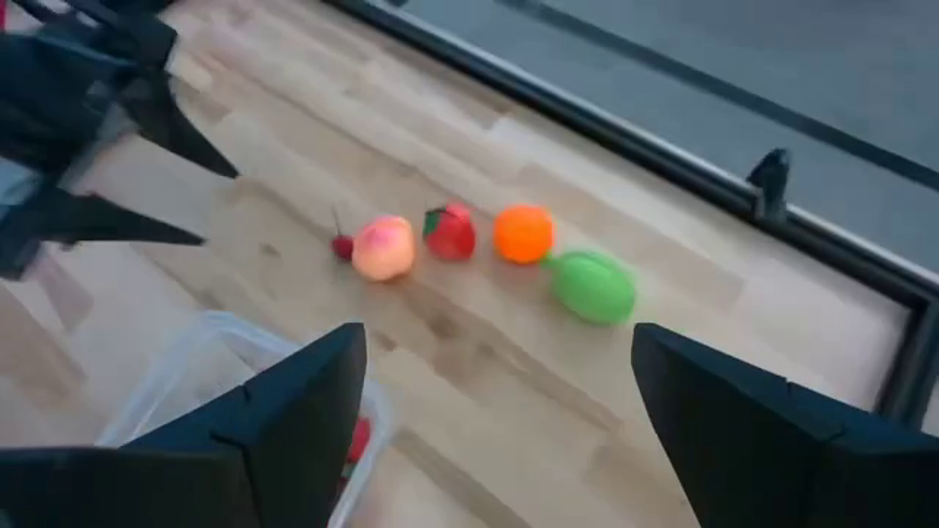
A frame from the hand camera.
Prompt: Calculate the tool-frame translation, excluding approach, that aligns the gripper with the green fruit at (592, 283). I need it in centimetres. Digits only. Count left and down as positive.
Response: [-8.5, 8.9]

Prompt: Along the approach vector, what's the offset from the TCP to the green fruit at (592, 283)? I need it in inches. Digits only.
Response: 9.7

